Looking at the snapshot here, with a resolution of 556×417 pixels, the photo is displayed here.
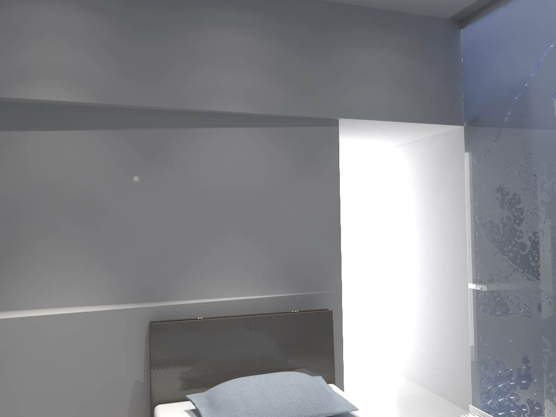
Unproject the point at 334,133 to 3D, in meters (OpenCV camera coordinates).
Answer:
(0.36, -0.48, 3.09)

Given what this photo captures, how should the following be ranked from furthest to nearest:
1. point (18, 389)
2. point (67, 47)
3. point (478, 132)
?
point (478, 132), point (67, 47), point (18, 389)

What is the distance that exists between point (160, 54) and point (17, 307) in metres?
1.57

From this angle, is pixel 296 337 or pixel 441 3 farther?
pixel 441 3

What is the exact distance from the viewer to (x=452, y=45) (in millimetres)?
3376

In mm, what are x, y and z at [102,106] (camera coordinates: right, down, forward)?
(-975, -567, 2680)

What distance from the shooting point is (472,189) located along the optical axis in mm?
3273

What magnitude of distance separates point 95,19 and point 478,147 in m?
2.49

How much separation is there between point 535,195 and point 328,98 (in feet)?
4.42

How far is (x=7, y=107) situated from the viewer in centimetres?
254

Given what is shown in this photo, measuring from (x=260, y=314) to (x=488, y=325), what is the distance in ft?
5.02

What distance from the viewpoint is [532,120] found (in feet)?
9.13

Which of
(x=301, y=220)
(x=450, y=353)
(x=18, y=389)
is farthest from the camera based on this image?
(x=450, y=353)

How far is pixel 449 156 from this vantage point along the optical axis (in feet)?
11.6

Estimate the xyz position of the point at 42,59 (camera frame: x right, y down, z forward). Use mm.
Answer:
(-1235, -777, 2520)

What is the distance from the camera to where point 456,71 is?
338 centimetres

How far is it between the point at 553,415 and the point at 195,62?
2.82m

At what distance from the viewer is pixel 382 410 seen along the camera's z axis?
135 inches

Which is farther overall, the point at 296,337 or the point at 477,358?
the point at 477,358

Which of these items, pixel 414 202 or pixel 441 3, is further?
pixel 414 202

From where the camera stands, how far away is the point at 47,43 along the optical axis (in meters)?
2.53

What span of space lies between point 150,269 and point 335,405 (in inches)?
48.9

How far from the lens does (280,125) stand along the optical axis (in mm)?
2985
